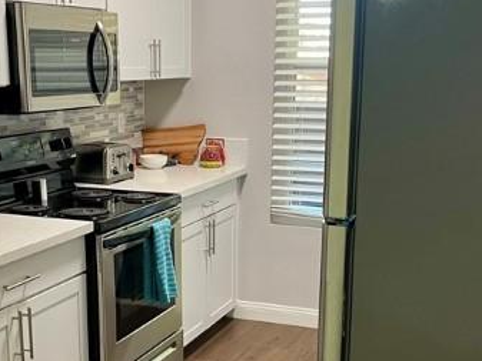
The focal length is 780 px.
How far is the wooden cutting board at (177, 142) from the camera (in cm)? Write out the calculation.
Edges: (142, 137), (206, 136)
Physical size ≈ 36.3 cm
Apparent size = √((206 − 142)² + (137 − 136)²) = 64 px
Depth = focal length × physical size / apparent size = 780 × 36.3 / 64 = 442.4 cm
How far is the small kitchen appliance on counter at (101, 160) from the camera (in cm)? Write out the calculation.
Edges: (75, 163), (134, 163)
Physical size ≈ 28.1 cm
Apparent size = 134 − 75 = 59 px
Depth = focal length × physical size / apparent size = 780 × 28.1 / 59 = 371.5 cm
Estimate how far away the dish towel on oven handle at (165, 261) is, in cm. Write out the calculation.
Edges: (160, 220), (168, 305)
Physical size ≈ 36.0 cm
Apparent size = √((168 − 160)² + (305 − 220)²) = 85 px
Depth = focal length × physical size / apparent size = 780 × 36.0 / 85 = 330.4 cm
